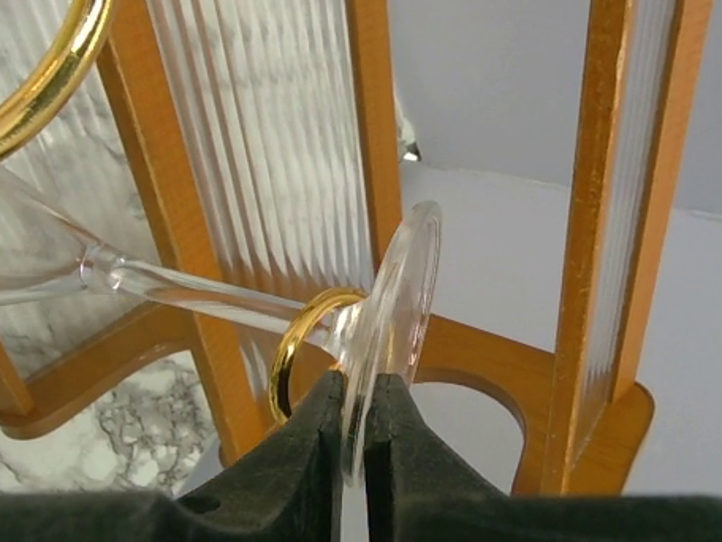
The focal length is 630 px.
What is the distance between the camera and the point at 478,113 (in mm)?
585

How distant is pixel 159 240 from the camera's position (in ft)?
0.738

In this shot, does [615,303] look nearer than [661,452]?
Yes

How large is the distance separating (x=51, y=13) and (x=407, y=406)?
31.0 centimetres

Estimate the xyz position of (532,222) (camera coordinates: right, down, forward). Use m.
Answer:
(0.165, -0.046, 0.593)

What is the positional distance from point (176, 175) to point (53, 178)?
0.168m

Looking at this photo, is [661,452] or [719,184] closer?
[661,452]

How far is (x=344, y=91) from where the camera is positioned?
30.1 cm

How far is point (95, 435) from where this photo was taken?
409 mm

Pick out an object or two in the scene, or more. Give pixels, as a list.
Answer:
- clear wine glass (404, 309)
- stem (195, 289)

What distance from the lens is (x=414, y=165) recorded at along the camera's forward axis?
68.7 cm

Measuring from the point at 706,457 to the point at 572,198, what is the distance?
1.152 feet

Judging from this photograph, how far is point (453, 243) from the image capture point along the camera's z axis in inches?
24.02

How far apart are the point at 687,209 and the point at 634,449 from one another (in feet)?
1.090

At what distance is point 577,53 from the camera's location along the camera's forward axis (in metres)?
0.473

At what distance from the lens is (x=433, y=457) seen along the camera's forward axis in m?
0.089

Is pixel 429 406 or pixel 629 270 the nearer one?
pixel 629 270

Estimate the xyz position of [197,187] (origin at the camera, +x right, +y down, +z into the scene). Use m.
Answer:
(-0.061, -0.031, 0.237)
